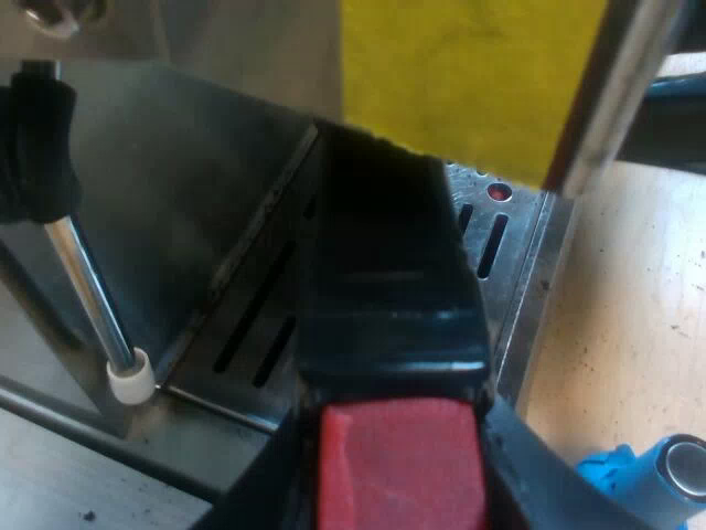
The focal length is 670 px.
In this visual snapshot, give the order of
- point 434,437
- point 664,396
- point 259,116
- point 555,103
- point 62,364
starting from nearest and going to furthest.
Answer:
point 555,103 < point 434,437 < point 62,364 < point 259,116 < point 664,396

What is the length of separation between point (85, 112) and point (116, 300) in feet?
0.203

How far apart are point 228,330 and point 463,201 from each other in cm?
11.9

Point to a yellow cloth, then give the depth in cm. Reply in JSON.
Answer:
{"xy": [463, 76], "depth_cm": 6.9}

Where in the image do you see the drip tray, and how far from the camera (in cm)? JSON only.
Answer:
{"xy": [253, 331], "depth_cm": 25.9}

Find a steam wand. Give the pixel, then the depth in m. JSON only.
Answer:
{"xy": [88, 298], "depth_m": 0.176}

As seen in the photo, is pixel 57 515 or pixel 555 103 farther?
pixel 57 515

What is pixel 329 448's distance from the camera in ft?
0.290

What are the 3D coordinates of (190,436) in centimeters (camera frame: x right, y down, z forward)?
(-6.1, 5.5, 23.8)

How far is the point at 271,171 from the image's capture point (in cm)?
29.0

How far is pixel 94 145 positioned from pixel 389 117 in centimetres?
11.7

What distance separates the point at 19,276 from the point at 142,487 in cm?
9.3

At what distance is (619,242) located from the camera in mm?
362

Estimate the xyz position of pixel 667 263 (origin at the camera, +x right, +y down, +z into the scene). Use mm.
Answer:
(161, -10, 356)

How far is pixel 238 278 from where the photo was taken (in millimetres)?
271

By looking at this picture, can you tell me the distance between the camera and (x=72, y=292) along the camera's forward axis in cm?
17.6

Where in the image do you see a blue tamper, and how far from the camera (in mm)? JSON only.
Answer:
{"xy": [651, 486], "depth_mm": 230}

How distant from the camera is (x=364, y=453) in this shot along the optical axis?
0.287 ft

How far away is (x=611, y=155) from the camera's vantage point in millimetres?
73

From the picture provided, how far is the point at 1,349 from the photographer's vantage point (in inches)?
8.56

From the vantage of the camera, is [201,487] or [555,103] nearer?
[555,103]
